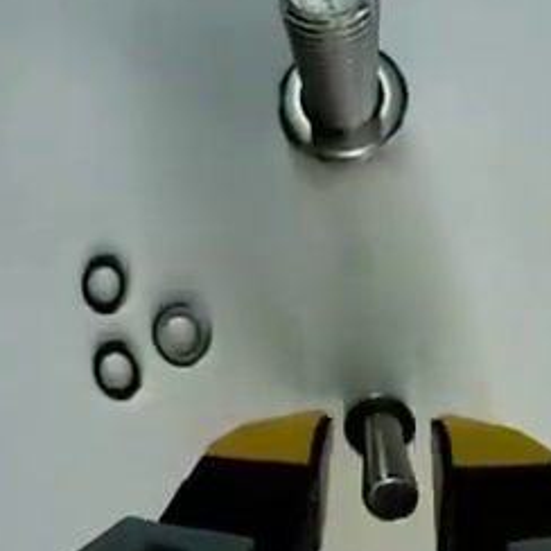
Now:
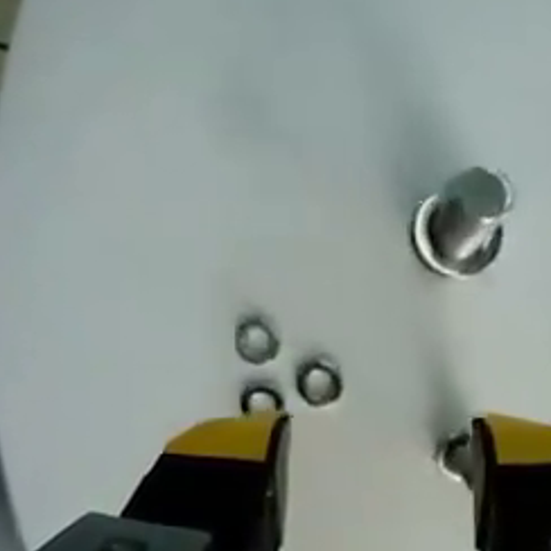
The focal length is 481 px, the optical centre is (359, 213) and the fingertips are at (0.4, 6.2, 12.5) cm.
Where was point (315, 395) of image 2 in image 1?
[175, 351]
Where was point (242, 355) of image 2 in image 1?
[92, 305]
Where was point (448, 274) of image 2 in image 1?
[340, 157]
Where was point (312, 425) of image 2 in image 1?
[180, 390]
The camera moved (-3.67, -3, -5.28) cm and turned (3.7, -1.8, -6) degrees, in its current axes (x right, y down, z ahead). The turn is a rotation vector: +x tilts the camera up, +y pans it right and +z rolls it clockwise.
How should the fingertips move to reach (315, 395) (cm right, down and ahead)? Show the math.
Match in image 1: (175, 351)
Lens distortion: significant, but it mostly cancels in the depth
Without the rotation = (175, 351) rotated by (-3.7, 1.8, 6) degrees = (174, 364)
Parallax in x = 174 - 315 = -141 px
Pixels from centre = 174 - 359 = -185 px
Depth = (focal length * move right - pixels from centre * move ahead) / parallax = (481 * (-3.67) - (-185) * (-5.28)) / (-141) = (-1765.27 - 976.8) / (-141) = -2742.07 / (-141) = 19.4 cm
Right of the camera ~ -1.9 cm
Down from the camera ~ 7.8 cm
From the fingertips = (right, down, depth) - fingertips = (-1.9, 7.8, 19.4) - (0.4, 6.2, 12.5) = (-2.3, 1.6, 6.9) cm
Between the fingers? no
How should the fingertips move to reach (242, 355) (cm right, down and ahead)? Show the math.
Match in image 1: (92, 305)
Lens distortion: too large to triangulate
Depth ~ 19.2 cm
Right of the camera ~ -4.9 cm
Down from the camera ~ 6.0 cm
From the fingertips = (right, down, depth) - fingertips = (-4.9, 6.0, 19.2) - (0.4, 6.2, 12.5) = (-5.3, -0.2, 6.7) cm
Between the fingers? no
